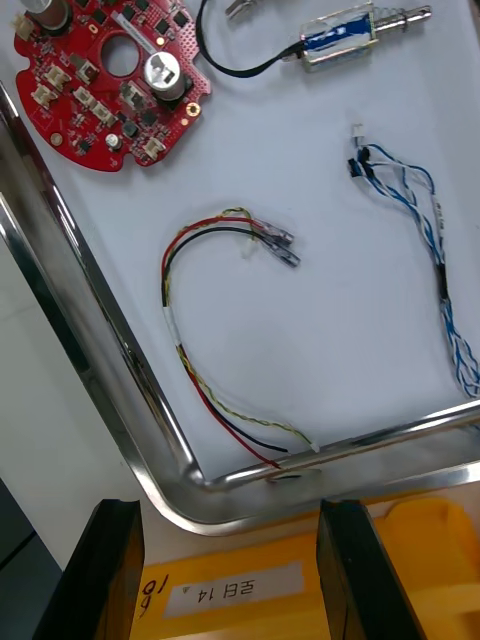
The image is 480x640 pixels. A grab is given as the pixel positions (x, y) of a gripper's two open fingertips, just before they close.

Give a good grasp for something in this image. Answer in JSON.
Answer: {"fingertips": [[113, 90], [224, 73]]}

